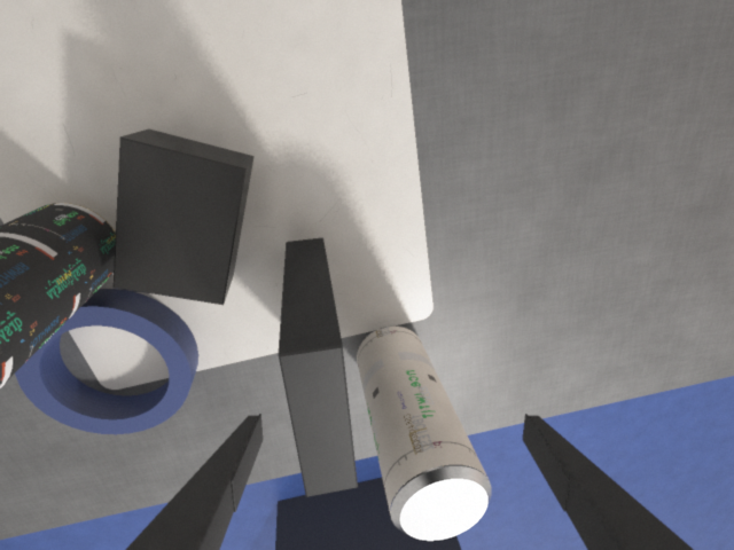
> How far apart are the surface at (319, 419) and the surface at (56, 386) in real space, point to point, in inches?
8.3
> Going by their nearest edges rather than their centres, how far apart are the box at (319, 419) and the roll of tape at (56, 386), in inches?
2.9
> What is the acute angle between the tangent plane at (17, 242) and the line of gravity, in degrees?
0
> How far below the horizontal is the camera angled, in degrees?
63
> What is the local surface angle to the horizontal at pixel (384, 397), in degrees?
90
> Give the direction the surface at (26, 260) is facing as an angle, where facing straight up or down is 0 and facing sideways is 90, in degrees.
90
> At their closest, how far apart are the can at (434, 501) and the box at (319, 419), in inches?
0.7
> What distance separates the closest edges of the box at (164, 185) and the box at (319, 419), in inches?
1.1
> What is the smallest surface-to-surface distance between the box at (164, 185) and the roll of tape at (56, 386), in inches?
1.0
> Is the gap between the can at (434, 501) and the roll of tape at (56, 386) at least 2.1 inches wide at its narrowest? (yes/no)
yes
